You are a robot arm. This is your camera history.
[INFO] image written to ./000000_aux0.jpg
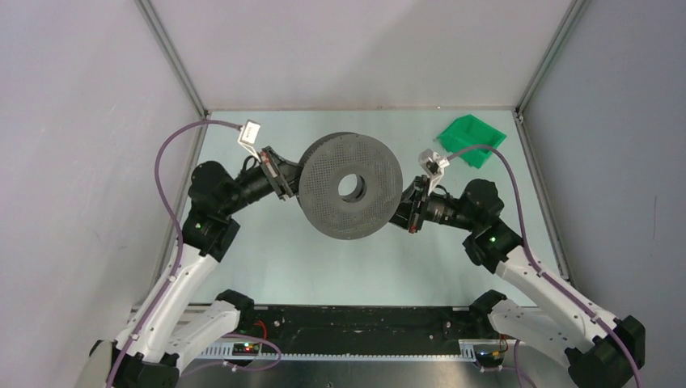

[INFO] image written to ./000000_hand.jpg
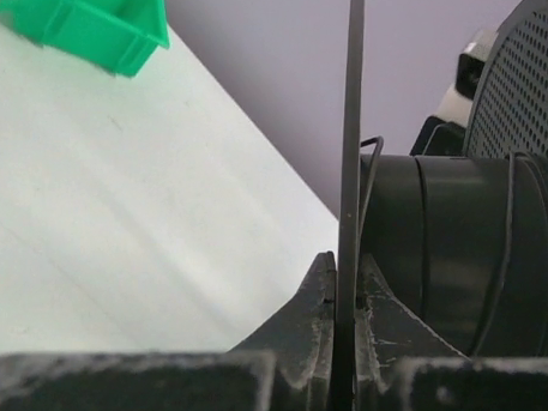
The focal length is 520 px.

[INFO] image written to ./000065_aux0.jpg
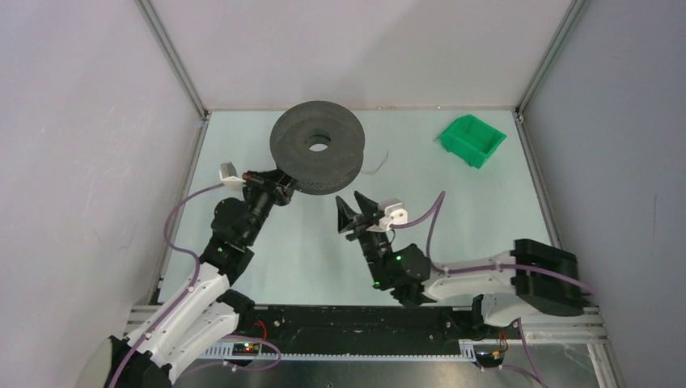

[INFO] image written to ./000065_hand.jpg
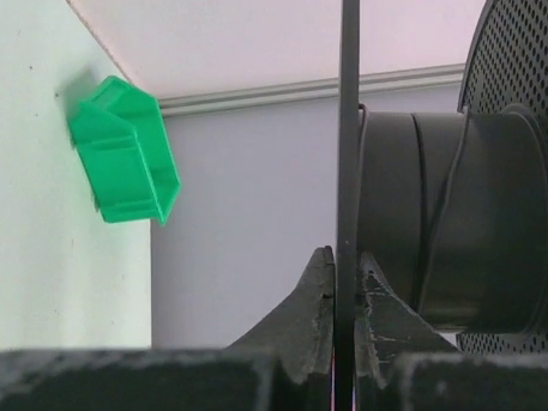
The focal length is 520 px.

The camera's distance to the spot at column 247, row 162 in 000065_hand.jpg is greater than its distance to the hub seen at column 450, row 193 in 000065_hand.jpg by 829 mm.
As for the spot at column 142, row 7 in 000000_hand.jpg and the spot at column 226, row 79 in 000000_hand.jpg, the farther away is the spot at column 226, row 79 in 000000_hand.jpg.
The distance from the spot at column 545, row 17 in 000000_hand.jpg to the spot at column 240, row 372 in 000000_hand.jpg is 161 mm.
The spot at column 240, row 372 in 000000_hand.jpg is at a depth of 35 mm.
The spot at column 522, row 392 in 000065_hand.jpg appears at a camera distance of 31 mm.
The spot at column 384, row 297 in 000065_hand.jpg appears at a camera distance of 104 mm.
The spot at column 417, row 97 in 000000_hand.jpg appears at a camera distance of 794 mm.
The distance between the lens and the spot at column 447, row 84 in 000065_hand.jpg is 967 mm.
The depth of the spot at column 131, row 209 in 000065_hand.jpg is 713 mm.
